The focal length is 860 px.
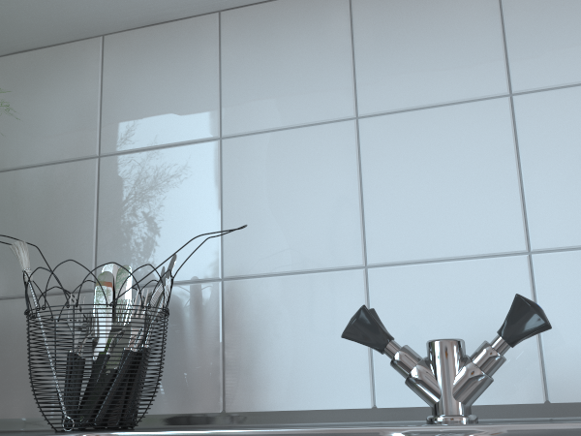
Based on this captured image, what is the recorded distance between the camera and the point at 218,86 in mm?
1144

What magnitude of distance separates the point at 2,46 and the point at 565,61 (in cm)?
80

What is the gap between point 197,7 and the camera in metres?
1.15

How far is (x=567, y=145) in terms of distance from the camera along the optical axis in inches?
38.2

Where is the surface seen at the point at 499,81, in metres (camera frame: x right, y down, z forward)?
(0.25, -0.16, 1.01)

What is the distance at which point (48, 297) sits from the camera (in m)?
1.17

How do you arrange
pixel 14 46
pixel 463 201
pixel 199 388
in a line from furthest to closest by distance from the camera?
pixel 14 46
pixel 199 388
pixel 463 201

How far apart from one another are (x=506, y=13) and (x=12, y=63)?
0.73 meters

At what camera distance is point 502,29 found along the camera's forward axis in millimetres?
1024

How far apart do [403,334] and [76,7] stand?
61 cm

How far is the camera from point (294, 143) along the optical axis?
3.57 feet

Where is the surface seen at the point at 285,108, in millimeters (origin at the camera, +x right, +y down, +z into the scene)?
(-7, -142, 1102)

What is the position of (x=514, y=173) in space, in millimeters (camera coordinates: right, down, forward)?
(256, -51, 986)

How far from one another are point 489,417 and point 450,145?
31 centimetres

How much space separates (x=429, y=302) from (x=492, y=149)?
19 centimetres

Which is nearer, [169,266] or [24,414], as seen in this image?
[169,266]

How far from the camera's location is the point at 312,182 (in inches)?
42.1

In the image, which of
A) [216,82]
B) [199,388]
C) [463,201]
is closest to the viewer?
[463,201]

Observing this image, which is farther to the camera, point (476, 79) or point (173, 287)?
point (173, 287)

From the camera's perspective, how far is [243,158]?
111 centimetres

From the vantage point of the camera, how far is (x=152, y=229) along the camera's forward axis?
1.14m

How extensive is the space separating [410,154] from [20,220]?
56cm

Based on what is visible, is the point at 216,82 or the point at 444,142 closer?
the point at 444,142
